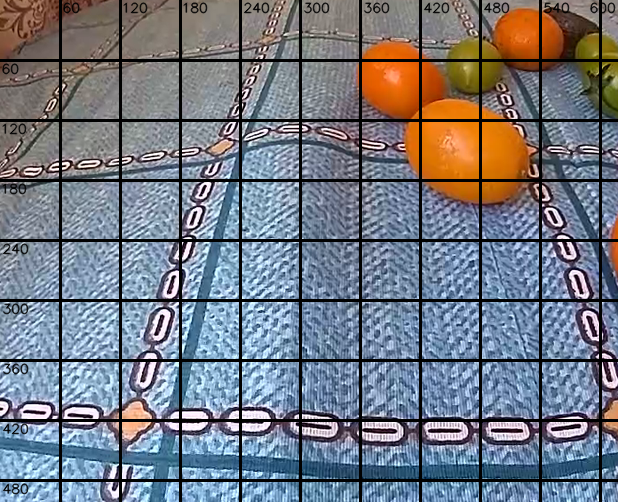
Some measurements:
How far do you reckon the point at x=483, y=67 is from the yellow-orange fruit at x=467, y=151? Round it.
Approximately 10 centimetres.
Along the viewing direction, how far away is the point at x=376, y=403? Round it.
13 centimetres.
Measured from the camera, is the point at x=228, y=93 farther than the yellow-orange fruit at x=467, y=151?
Yep.
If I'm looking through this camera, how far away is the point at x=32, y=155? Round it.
It's 25 centimetres away.
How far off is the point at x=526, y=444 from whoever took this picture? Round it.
Somewhere near 12 centimetres.
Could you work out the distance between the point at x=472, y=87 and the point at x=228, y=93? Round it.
12 centimetres
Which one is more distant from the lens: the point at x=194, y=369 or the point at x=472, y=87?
It would be the point at x=472, y=87.
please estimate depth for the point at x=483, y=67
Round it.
25 centimetres.
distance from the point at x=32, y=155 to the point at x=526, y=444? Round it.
Estimated: 26 centimetres.
